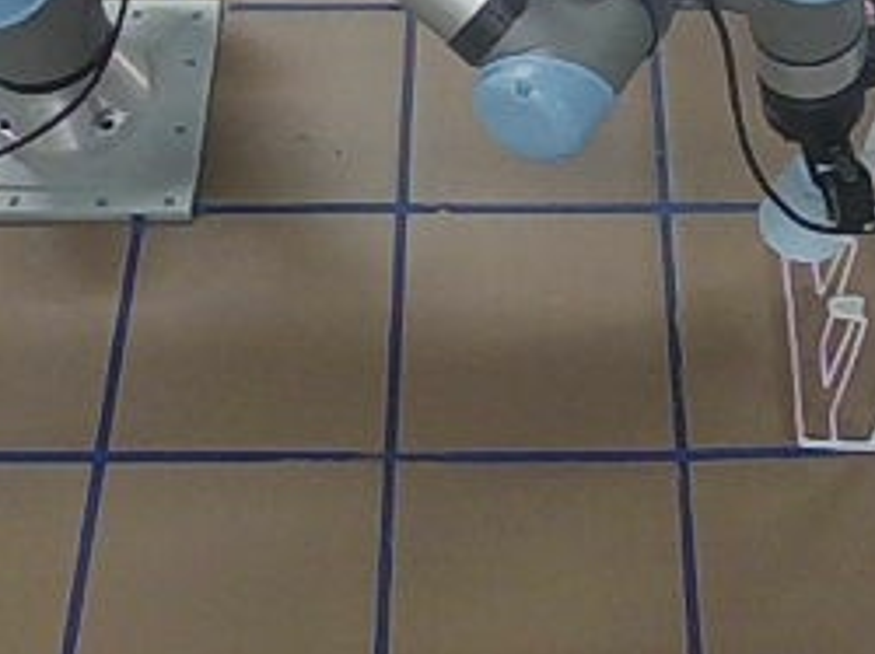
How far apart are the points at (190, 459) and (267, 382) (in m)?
0.09
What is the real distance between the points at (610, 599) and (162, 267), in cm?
49.1
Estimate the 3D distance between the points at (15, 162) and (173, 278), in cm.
19.0
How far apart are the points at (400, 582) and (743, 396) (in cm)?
32.2
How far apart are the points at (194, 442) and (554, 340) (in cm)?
31.3
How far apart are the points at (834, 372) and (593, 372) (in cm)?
20.0
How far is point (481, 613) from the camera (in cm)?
99.9
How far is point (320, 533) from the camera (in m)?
1.03
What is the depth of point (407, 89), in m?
1.25
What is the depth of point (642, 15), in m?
0.78
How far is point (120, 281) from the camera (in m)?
1.15
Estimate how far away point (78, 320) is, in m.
1.12
